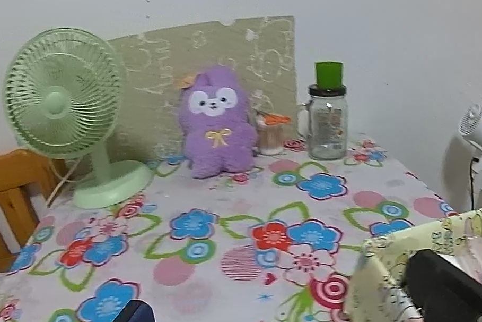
Should a person facing the camera turn left to look at the green lid?

Yes.

Which side of the green lid, right or left as the camera sees it, would you poke so that it slides closer to the purple plush toy?

Right.

From the camera's view, which of right or left makes the statement 'the green desk fan lies to the ___ of the purple plush toy' untrue?

Right.

Would the purple plush toy need a longer hook than the green desk fan to pull it in to the camera?

Yes.

Looking from the bottom of the picture upward, is the green lid seen earlier than the purple plush toy?

No.

